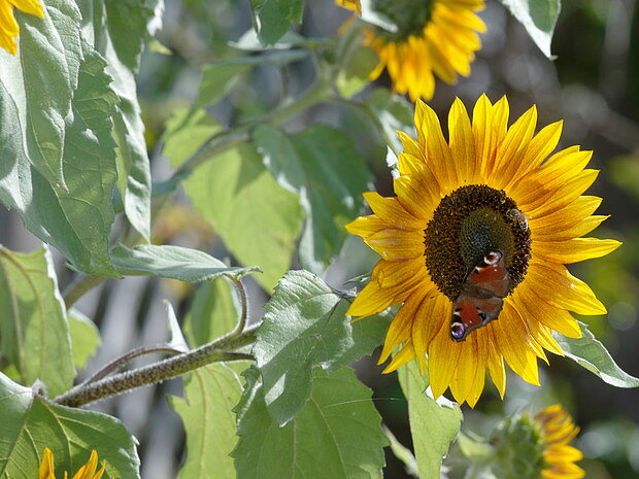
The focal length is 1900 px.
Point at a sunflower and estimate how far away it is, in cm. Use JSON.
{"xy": [479, 246], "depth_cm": 96.5}
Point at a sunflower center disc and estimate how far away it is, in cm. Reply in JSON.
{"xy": [474, 236], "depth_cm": 97.3}
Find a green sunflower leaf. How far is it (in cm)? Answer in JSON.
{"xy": [121, 47], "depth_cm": 104.5}
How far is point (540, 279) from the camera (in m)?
0.987
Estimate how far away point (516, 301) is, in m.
0.986
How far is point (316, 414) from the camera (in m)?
0.963
